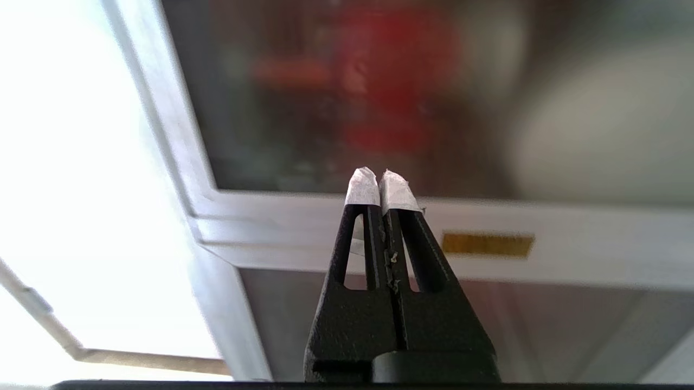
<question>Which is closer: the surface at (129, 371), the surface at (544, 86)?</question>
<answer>The surface at (544, 86).</answer>
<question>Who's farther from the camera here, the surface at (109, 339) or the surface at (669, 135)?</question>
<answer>The surface at (109, 339).</answer>
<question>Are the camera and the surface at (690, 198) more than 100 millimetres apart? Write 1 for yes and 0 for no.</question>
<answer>1</answer>
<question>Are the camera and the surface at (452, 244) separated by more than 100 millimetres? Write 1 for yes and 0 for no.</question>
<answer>1</answer>
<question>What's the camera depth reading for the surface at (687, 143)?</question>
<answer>265 millimetres.</answer>
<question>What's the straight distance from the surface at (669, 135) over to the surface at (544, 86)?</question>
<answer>107 millimetres.</answer>
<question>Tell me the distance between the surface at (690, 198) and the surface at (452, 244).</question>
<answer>199 millimetres.</answer>
